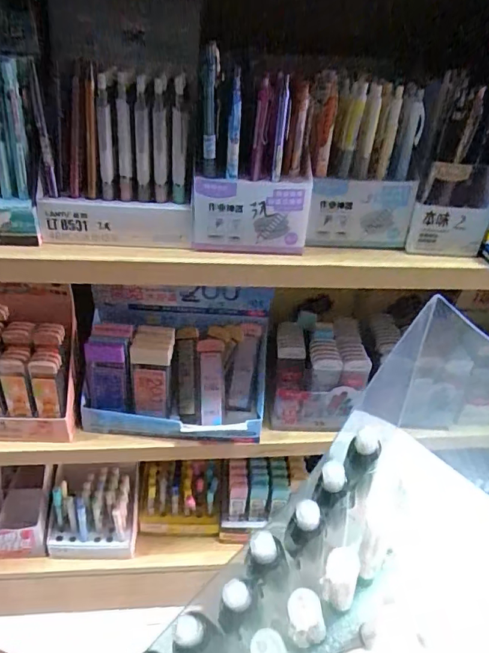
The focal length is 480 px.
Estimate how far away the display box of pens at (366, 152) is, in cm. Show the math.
Opposite edges: (379, 80), (357, 248)
True size ≈ 16.3 cm
Size in pixels = √((379 - 357)² + (248 - 80)²) = 169 px
Distance from the camera = focal length × true size / size in pixels = 480 × 16.3 / 169 = 46.3 cm
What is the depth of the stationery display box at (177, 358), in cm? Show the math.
Opposite edges: (84, 362), (266, 362)
True size ≈ 21.9 cm
Size in pixels = 266 - 84 = 182 px
Distance from the camera = focal length × true size / size in pixels = 480 × 21.9 / 182 = 57.8 cm
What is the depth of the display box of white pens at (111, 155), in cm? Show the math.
Opposite edges: (111, 68), (111, 244)
True size ≈ 16.6 cm
Size in pixels = 244 - 68 = 176 px
Distance from the camera = focal length × true size / size in pixels = 480 × 16.6 / 176 = 45.3 cm
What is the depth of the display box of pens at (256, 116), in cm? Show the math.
Opposite edges: (214, 41), (197, 249)
True size ≈ 19.1 cm
Size in pixels = √((214 - 197)² + (249 - 41)²) = 209 px
Distance from the camera = focal length × true size / size in pixels = 480 × 19.1 / 209 = 43.9 cm
